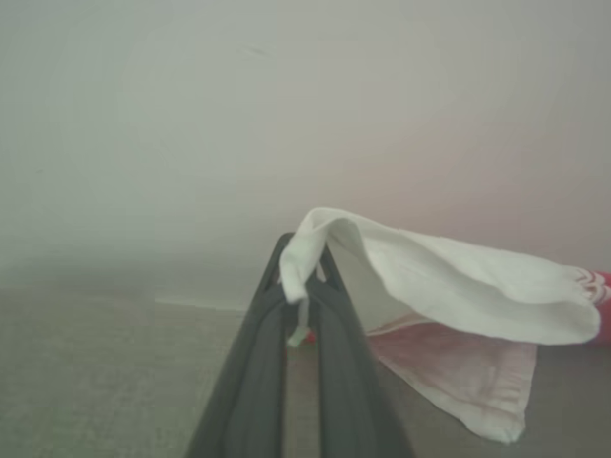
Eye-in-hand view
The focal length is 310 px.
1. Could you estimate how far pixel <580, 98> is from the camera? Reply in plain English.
From the viewpoint of this photo, pixel <580, 98> is 0.273 m away.
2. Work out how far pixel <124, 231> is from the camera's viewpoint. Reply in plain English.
Along the camera's viewing axis, pixel <124, 231> is 0.390 m out.
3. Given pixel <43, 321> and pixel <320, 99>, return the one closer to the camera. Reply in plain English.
The nearer to the camera, of pixel <43, 321> and pixel <320, 99>, is pixel <43, 321>.
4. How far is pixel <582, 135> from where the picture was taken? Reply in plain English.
Along the camera's viewing axis, pixel <582, 135> is 0.291 m out.
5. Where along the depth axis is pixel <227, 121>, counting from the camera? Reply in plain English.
In this image, the depth of pixel <227, 121> is roughly 0.317 m.
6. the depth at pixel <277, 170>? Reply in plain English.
The z-distance from the camera to pixel <277, 170> is 0.343 m.
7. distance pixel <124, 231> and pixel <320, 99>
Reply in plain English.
Pixel <124, 231> and pixel <320, 99> sit about 0.286 m from each other.
